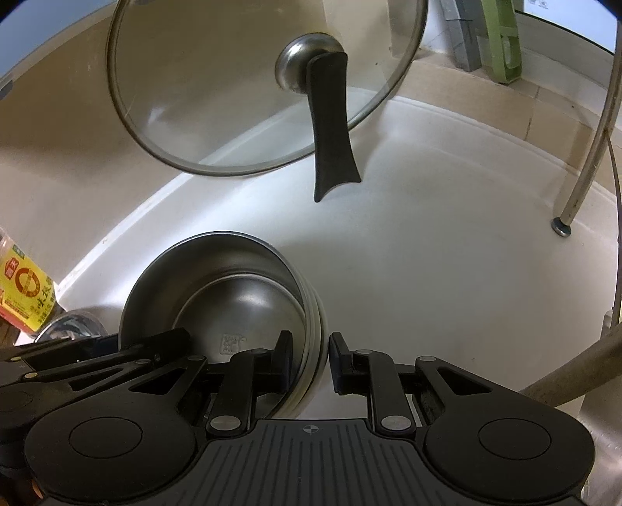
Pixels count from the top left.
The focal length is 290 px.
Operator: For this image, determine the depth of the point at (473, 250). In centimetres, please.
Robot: 25.0 centimetres
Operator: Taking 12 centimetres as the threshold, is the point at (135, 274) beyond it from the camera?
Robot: Yes
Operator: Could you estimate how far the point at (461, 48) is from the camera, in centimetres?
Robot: 23.0 centimetres
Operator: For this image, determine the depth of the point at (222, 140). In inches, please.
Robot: 12.3 inches
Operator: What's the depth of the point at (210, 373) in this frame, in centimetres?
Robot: 8.3 centimetres
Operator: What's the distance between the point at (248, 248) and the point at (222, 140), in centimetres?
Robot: 22.7 centimetres
